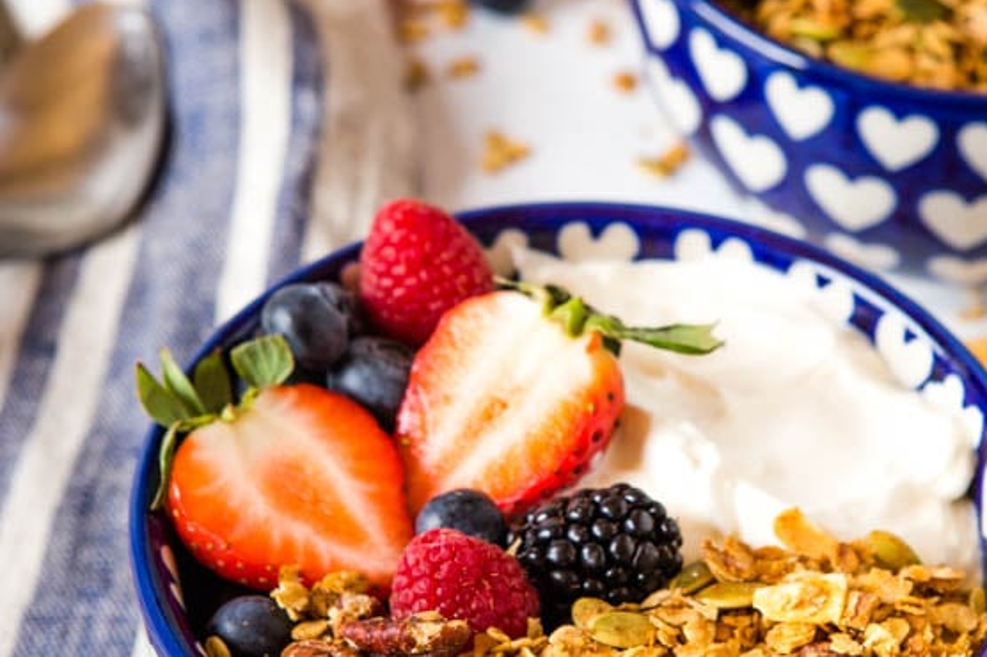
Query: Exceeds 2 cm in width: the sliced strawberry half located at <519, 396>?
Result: yep
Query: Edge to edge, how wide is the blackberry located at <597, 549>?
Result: 1.9 cm
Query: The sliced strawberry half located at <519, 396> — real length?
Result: 5.5 cm
